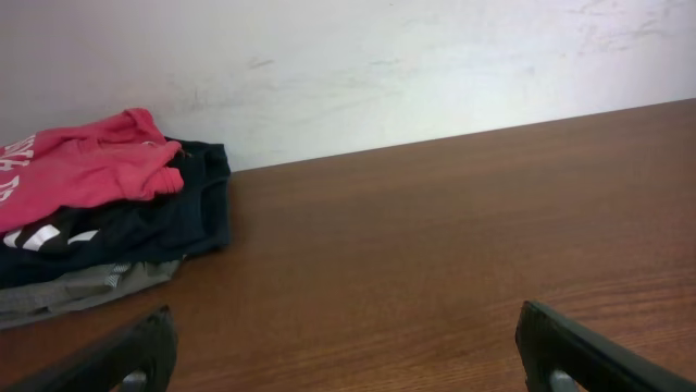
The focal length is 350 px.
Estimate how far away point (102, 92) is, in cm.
53.3
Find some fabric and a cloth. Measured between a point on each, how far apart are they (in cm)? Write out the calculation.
Fabric: at (172, 227), depth ~ 37.4 cm
Cloth: at (88, 288), depth ~ 34.8 cm
Gap in the image plane ~ 9.2 cm
Depth gap = 37.4 - 34.8 = 2.6 cm
Total distance = sqrt(gap in the image plane**2 + depth gap**2) = sqrt(9.2**2 + 2.6**2) = 9.6 cm
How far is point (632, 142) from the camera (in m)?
0.544
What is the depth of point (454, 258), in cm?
36.5
